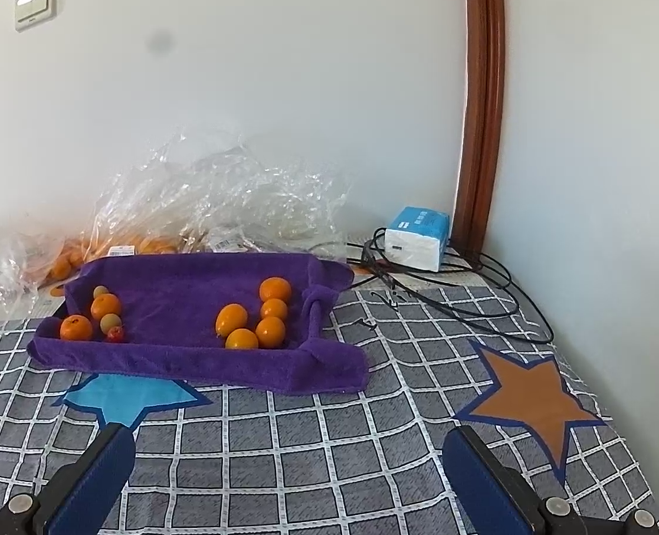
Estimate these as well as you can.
Let me know the depth of the spot at <338, 246>. No need to be exact.
The depth is 23 inches.
Which one's further back, the spot at <472, 328> or the spot at <243, 105>?
Probably the spot at <243, 105>.
Is it more than 7 inches from the camera to the spot at <62, 371>?
Yes
